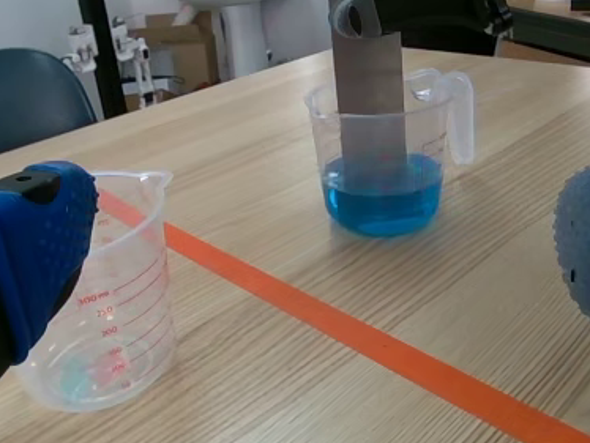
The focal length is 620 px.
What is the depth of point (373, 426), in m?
0.259
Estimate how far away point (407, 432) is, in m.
0.255
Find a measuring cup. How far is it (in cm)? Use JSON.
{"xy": [379, 161], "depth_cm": 37.6}
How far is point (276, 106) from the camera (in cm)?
69.6
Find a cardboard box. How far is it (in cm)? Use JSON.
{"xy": [190, 43], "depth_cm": 274.8}
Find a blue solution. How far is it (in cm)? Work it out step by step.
Position in the image: (373, 208)
Opposite edges: (326, 200), (441, 193)
Apparent size = sqrt((441 - 326)**2 + (200 - 193)**2) = 115 px
Physical size ~ 7.4 cm
Depth = focal length * physical size / apparent size = 620 * 7.4 / 115 = 39.9 cm
